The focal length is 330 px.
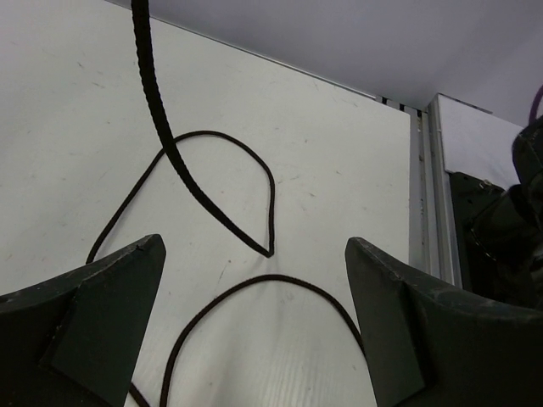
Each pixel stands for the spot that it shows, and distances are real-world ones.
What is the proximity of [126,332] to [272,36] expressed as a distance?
525mm

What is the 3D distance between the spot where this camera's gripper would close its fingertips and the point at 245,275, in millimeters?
122

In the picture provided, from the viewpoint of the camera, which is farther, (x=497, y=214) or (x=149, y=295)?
(x=497, y=214)

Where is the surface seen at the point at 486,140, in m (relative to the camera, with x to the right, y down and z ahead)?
(0.325, -0.097, 0.484)

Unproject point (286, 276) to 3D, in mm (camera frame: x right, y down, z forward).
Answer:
(17, 57, 270)

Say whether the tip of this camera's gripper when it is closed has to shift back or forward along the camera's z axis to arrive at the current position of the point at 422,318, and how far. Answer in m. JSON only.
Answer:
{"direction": "back", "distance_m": 0.073}

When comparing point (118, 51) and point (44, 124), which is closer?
point (44, 124)

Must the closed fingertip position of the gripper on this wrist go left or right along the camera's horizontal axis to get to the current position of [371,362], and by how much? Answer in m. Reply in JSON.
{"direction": "right", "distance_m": 0.042}

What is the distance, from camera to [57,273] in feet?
0.762

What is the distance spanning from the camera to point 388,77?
52.8 centimetres

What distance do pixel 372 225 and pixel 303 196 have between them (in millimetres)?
74

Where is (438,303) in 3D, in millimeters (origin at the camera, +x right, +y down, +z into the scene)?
(39, 22, 74)

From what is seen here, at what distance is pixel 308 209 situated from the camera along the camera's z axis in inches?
12.77

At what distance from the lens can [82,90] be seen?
35.8 cm

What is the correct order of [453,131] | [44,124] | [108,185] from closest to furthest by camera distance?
[108,185]
[44,124]
[453,131]

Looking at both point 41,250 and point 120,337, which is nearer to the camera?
point 120,337

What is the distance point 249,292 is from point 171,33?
1.326 ft

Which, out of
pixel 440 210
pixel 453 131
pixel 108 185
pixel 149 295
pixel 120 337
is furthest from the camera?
pixel 453 131

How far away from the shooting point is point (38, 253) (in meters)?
0.238

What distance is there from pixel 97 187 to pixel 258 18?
385mm

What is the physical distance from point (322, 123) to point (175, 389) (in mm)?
333

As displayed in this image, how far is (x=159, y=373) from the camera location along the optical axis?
20.9 centimetres

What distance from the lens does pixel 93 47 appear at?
0.411m

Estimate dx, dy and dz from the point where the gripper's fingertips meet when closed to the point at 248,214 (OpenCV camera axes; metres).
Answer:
(-0.010, -0.010, 0.154)

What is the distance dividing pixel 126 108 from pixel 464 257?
0.379 metres

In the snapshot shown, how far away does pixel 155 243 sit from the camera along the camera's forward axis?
0.141 m

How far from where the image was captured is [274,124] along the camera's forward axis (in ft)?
1.301
